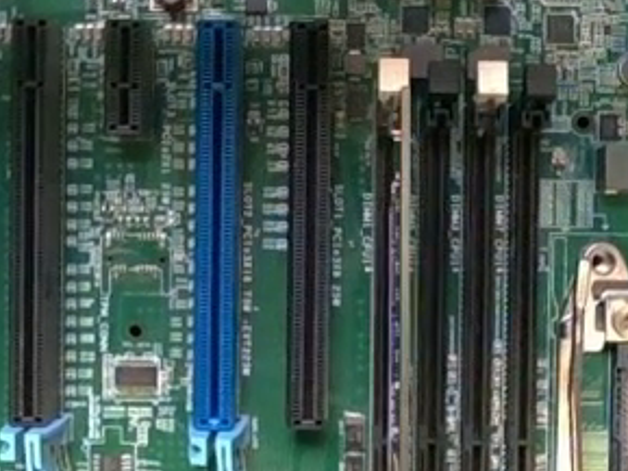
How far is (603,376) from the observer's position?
0.642 feet

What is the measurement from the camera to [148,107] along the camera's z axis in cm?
19.4

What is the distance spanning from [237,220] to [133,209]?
2.5 cm

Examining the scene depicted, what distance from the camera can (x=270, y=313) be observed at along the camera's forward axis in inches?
7.80

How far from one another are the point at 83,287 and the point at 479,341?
9.1cm

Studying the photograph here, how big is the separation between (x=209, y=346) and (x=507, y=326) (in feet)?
0.222

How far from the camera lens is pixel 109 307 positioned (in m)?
0.198

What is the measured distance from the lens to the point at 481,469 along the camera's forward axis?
0.641 feet

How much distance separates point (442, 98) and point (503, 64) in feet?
0.047

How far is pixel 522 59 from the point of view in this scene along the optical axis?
0.640ft

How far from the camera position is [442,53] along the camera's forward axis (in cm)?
19.3

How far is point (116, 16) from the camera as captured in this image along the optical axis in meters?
0.196

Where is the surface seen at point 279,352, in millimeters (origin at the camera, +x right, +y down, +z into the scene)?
(-8, 27, 198)

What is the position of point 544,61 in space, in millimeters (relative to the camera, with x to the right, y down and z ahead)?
(53, -40, 195)

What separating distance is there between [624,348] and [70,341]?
12.7 centimetres

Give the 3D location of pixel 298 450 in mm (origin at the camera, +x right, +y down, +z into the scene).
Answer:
(-3, 49, 198)

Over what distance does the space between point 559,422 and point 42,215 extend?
0.417ft

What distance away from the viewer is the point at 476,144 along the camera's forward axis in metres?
0.193
